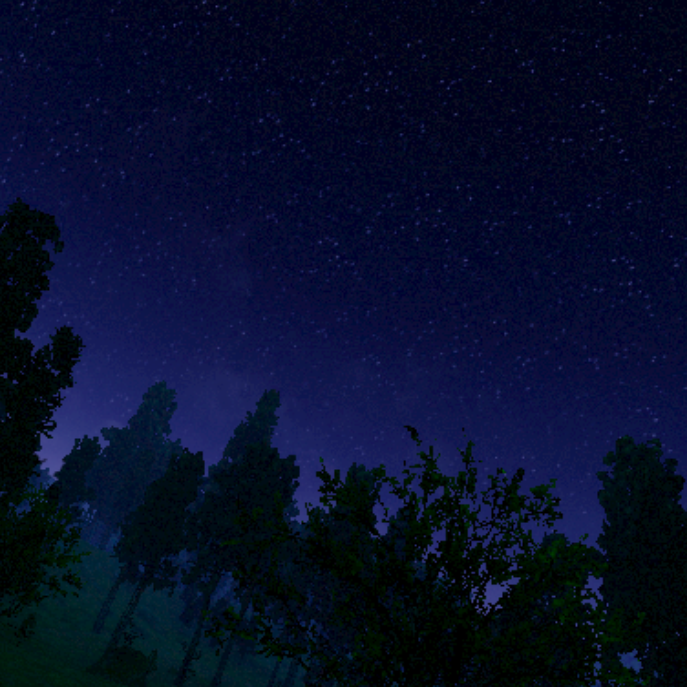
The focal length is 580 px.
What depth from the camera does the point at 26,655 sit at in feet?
189

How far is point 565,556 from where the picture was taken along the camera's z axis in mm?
16727

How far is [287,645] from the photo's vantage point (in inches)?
662

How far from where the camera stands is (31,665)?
2005 inches

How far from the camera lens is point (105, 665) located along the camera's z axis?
64208 mm

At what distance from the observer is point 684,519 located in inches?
2892

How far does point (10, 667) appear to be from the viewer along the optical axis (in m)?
45.7

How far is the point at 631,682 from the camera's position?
1968 cm

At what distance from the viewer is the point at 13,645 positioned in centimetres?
6004
